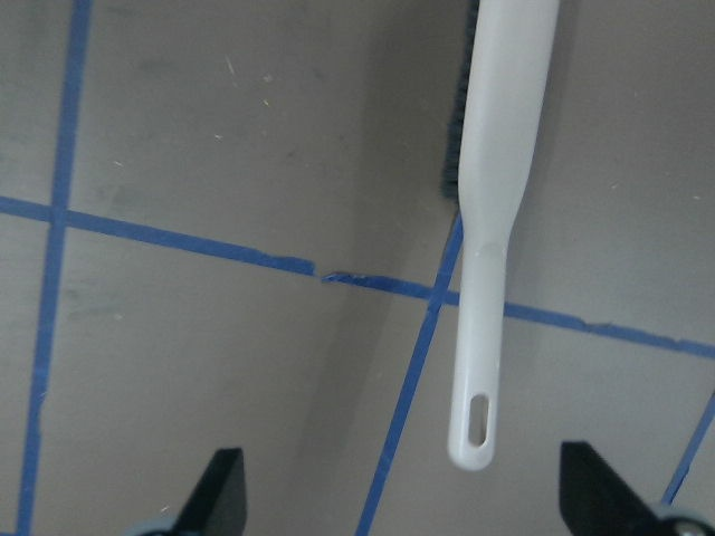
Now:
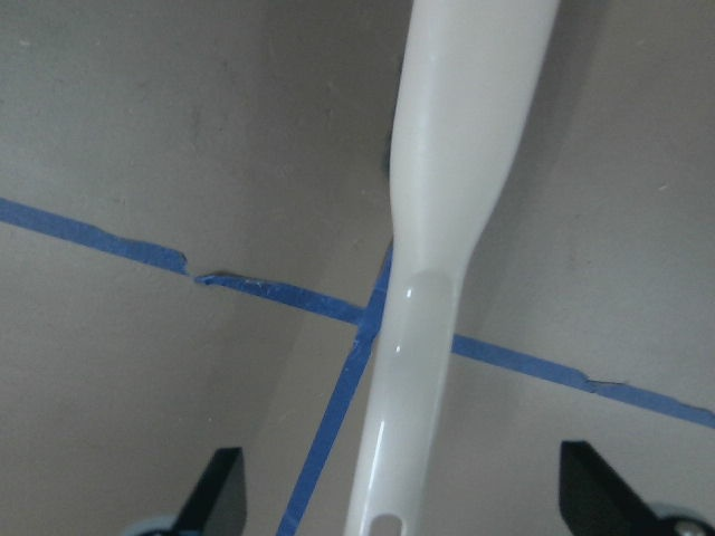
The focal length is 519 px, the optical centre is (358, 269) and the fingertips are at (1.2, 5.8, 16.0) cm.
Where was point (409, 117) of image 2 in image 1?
[470, 151]
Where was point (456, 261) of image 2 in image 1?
[503, 236]
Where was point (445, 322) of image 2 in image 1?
[501, 275]
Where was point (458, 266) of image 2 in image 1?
[505, 240]
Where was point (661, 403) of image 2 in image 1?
[636, 335]
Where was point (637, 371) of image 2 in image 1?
[616, 313]
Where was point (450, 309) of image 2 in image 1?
[503, 267]
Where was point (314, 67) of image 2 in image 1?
[394, 134]
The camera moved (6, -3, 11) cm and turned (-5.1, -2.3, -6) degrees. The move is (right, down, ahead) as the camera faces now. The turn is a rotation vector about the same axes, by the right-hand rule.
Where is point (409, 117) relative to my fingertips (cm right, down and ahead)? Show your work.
Same point in image 1: (470, 151)
Lens distortion: small
Without the rotation = (470, 151) rotated by (5.1, 2.3, 6) degrees = (510, 114)
Disparity in x = 510 - 409 = 101 px
Pixels from centre = 510 - 358 = 152 px
Depth = (focal length * move right - pixels from centre * move ahead) / disparity = (519 * 6 - 152 * 11) / 101 = (3114 - 1672) / 101 = 1442 / 101 = 14.3 cm
Right of the camera = (x - centre x) * depth / focal length = (409 - 358) * 14.3 / 519 = 1.4 cm
Down from the camera = (y - centre y) * depth / focal length = (117 - 269) * 14.3 / 519 = -4.2 cm
From the fingertips = (right, down, depth) - fingertips = (1.4, -4.2, 14.3) - (1.2, 5.8, 16.0) = (0.2, -10.0, -1.7) cm
Is that point where the fingertips would close? no
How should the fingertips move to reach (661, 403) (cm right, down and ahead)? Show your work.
Same point in image 1: (636, 335)
Lens distortion: small
Without the rotation = (636, 335) rotated by (5.1, 2.3, 6) degrees = (654, 320)
Disparity in y = 320 - 403 = -83 px
Pixels from centre = 320 - 269 = 51 px
Depth = (focal length * move down - pixels from centre * move ahead) / disparity = (519 * (-3) - 51 * 11) / (-83) = (-1557 - 561) / (-83) = -2118 / (-83) = 25.5 cm
Right of the camera = (x - centre x) * depth / focal length = (661 - 358) * 25.5 / 519 = 14.9 cm
Down from the camera = (y - centre y) * depth / focal length = (403 - 269) * 25.5 / 519 = 6.6 cm
From the fingertips = (right, down, depth) - fingertips = (14.9, 6.6, 25.5) - (1.2, 5.8, 16.0) = (13.7, 0.8, 9.5) cm
Is that point where the fingertips would close? no
